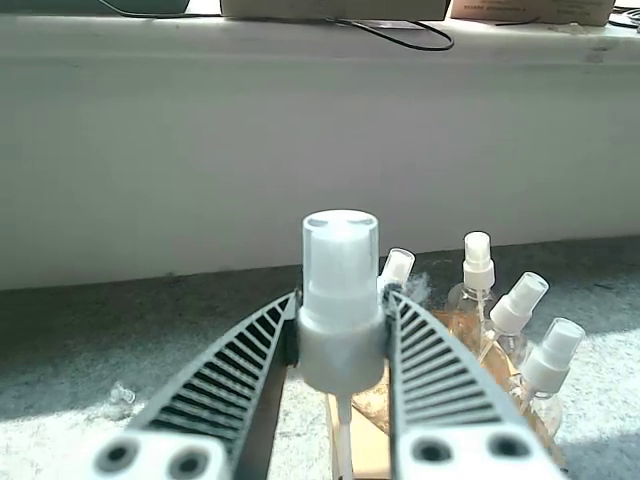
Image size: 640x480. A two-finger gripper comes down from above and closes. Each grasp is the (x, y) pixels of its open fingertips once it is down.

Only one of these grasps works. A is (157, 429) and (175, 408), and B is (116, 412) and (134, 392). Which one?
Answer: B

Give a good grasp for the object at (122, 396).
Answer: [[113, 417], [140, 389]]

